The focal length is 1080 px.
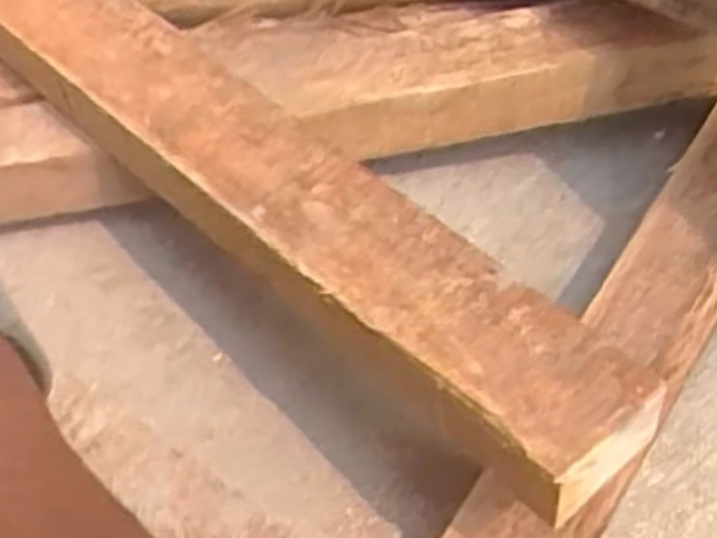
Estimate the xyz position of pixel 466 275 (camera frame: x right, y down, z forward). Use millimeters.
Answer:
(41, 2, 406)

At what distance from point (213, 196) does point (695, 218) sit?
236mm

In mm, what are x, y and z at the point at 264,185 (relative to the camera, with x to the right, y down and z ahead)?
(-39, -34, 444)

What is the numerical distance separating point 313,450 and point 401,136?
6.46 inches

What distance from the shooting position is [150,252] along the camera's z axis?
56.6cm

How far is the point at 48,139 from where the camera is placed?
0.538m

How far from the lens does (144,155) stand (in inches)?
18.76

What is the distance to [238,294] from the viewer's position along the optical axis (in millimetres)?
544

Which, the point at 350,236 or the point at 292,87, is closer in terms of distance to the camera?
the point at 350,236

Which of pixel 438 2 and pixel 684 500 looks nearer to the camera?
pixel 684 500

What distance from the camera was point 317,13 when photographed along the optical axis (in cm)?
60.5

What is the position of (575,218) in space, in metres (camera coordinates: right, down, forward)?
(0.115, -0.027, 0.574)

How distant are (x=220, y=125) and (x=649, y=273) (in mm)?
209

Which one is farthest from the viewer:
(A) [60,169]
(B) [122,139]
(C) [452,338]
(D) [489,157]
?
(D) [489,157]

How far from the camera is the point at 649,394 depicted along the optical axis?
0.369m

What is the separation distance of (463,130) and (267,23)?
0.434 ft

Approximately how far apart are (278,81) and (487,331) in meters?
0.215

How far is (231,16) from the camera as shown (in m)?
0.602

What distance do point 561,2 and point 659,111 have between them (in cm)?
8.6

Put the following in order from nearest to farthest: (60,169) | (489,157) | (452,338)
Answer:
1. (452,338)
2. (60,169)
3. (489,157)

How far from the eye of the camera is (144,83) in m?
0.496

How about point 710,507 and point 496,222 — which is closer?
point 710,507

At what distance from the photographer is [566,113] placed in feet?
1.829
